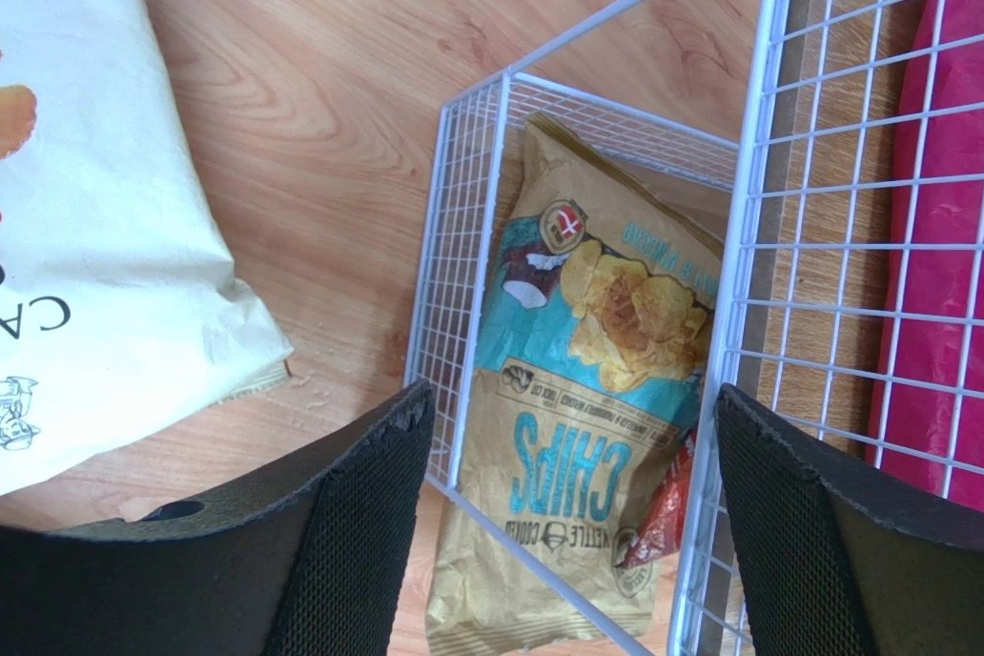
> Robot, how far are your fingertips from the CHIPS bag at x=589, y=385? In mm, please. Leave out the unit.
224
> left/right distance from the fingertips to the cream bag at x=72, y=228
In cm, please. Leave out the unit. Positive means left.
17.3
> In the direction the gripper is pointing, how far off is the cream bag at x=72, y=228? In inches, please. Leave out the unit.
3.0
